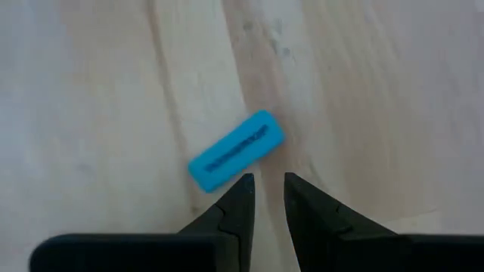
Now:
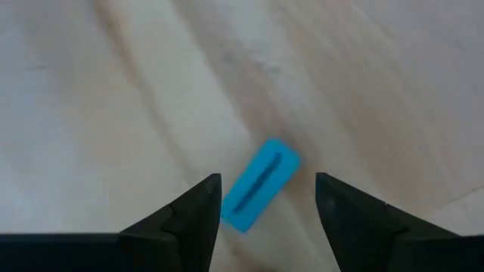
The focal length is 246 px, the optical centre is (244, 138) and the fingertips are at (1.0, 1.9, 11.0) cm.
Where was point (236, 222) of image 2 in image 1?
[203, 181]
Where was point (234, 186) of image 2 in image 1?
[215, 146]
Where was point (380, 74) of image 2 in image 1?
[377, 84]
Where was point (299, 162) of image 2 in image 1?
[282, 137]
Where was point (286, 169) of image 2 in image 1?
[268, 141]
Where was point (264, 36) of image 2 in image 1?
[286, 17]
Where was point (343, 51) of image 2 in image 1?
[351, 53]
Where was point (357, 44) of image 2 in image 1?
[365, 49]
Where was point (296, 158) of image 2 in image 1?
[281, 133]
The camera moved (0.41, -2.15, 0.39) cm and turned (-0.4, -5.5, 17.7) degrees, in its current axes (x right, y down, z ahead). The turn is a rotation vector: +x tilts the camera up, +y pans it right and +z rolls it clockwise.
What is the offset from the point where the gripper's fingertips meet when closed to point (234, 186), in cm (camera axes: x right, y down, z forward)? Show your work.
Match in image 1: (215, 146)
Lens distortion: small
Corrected for the turn = (215, 146) rotated by (0.4, 5.5, -17.7) degrees = (242, 149)
Parallax in y = 149 - 186 = -37 px
Pixels from centre = 149 - 138 = 11 px
Depth = (focal length * move down - pixels from centre * move ahead) / parallax = (246 * (-2.15) - 11 * 0.39) / (-37) = (-528.9 - 4.29) / (-37) = -533.19 / (-37) = 14.4 cm
Right of the camera = (x - centre x) * depth / focal length = (234 - 244) * 14.4 / 246 = -0.6 cm
Down from the camera = (y - centre y) * depth / focal length = (186 - 138) * 14.4 / 246 = 2.8 cm
From the fingertips = (right, down, depth) - fingertips = (-0.6, 2.8, 14.4) - (1.0, 1.9, 11.0) = (-1.6, 0.9, 3.4) cm
Between the fingers? no
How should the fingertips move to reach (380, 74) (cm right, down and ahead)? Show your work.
Match in image 1: (377, 84)
Lens distortion: small
Corrected for the turn = (377, 84) rotated by (0.4, 5.5, -17.7) degrees = (384, 35)
Parallax in y = 35 - 74 = -39 px
Pixels from centre = 35 - 138 = -103 px
Depth = (focal length * move down - pixels from centre * move ahead) / parallax = (246 * (-2.15) - (-103) * 0.39) / (-39) = (-528.9 - (-40.17)) / (-39) = -488.73 / (-39) = 12.5 cm
Right of the camera = (x - centre x) * depth / focal length = (380 - 244) * 12.5 / 246 = 6.9 cm
Down from the camera = (y - centre y) * depth / focal length = (74 - 138) * 12.5 / 246 = -3.3 cm
From the fingertips = (right, down, depth) - fingertips = (6.9, -3.3, 12.5) - (1.0, 1.9, 11.0) = (5.9, -5.2, 1.5) cm
Between the fingers? no
